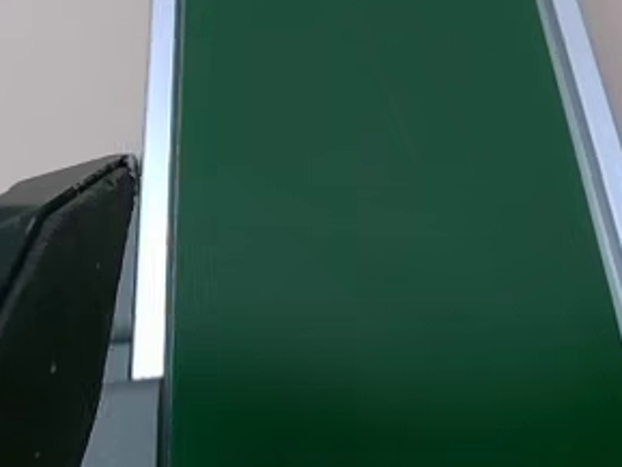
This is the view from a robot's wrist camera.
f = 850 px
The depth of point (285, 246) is 15 cm.
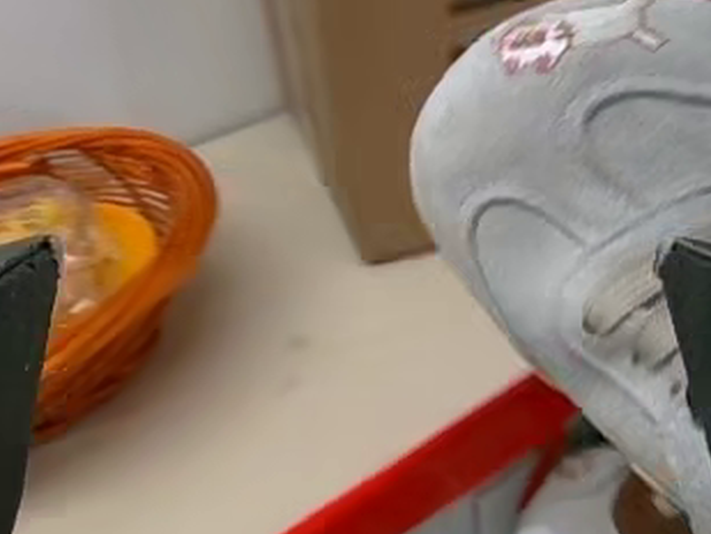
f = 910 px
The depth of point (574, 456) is 27 cm.
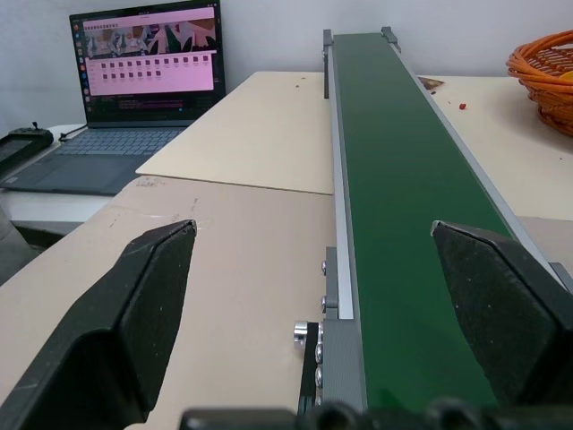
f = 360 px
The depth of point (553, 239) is 26 cm.
